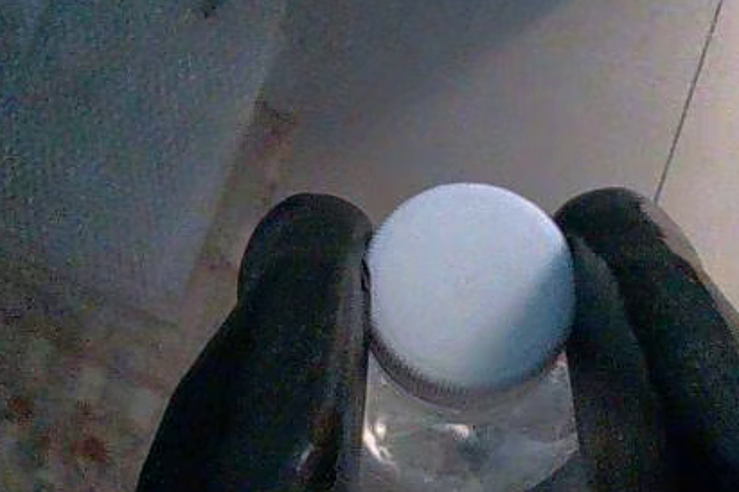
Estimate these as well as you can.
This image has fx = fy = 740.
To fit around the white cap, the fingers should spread 0.024 m.
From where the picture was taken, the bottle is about 0.090 m away.
